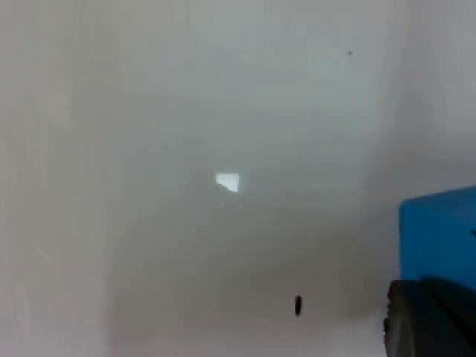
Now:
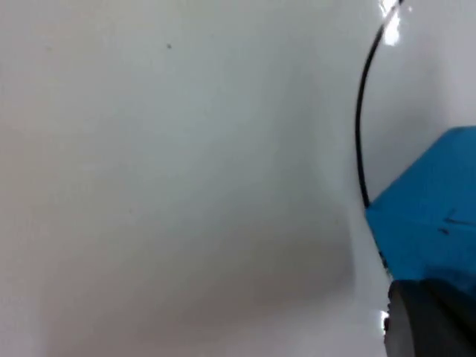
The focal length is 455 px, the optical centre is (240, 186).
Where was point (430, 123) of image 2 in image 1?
out of view
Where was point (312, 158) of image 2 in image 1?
out of view
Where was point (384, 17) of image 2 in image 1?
out of view
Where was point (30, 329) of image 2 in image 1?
[431, 137]
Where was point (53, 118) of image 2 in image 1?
out of view
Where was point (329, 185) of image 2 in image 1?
out of view
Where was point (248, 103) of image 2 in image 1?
out of view
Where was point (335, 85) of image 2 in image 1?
out of view
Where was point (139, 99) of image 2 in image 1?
out of view
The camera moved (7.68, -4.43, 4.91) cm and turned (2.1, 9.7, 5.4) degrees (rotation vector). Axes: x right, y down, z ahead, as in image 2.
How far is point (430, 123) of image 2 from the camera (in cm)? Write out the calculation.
In image 1: out of view, so can't triangulate
Depth by eye ≈ 16.4 cm
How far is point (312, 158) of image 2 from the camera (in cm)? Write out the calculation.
In image 1: out of view, so can't triangulate
Depth by eye ≈ 13.7 cm
